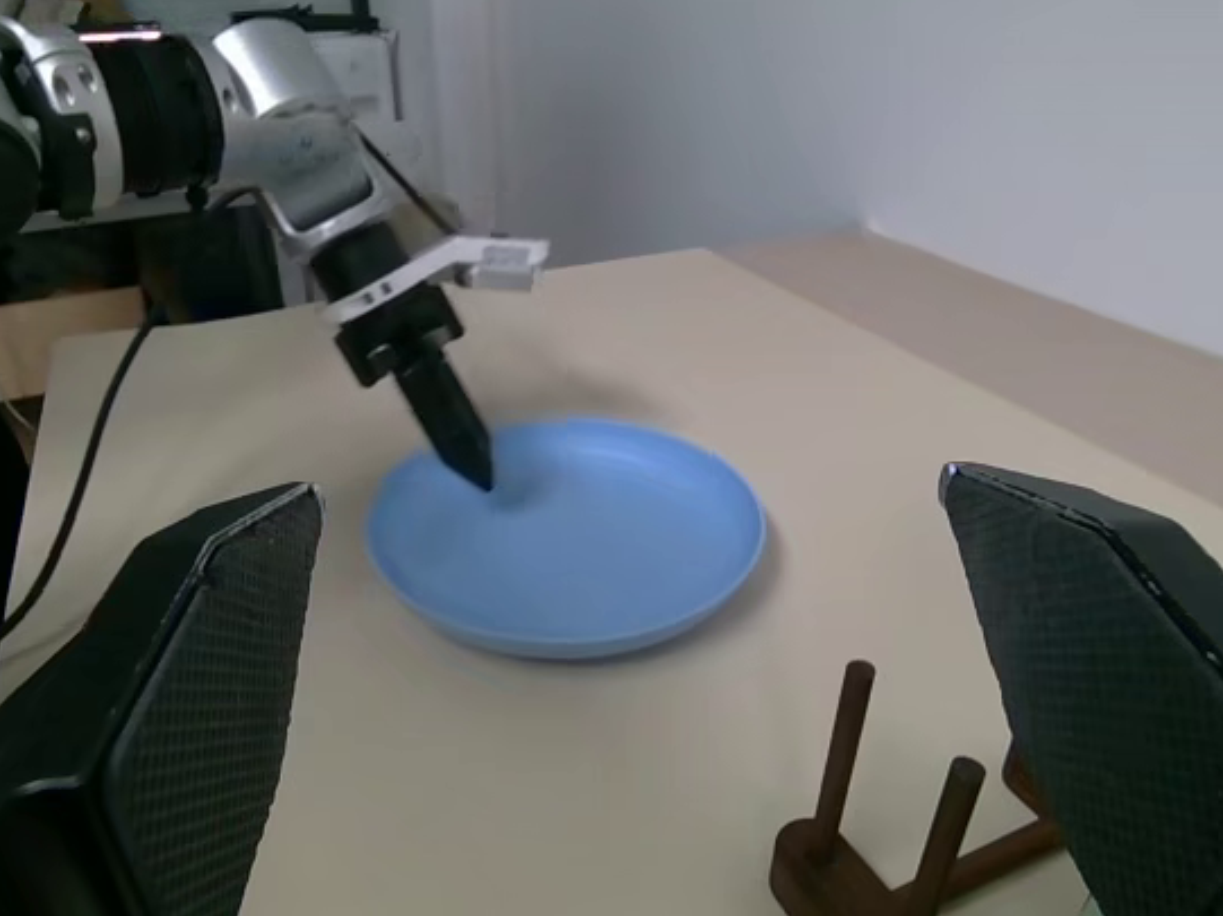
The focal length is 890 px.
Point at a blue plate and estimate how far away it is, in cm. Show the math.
Location: (616, 534)
Opposite edges: (377, 562), (763, 517)
Apparent size = √((763 - 377)² + (562 - 517)²) = 389 px
Physical size ≈ 17.7 cm
Distance = focal length × physical size / apparent size = 890 × 17.7 / 389 = 40.5 cm
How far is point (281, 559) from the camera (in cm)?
8.8
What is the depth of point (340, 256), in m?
0.414
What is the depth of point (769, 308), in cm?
71.9
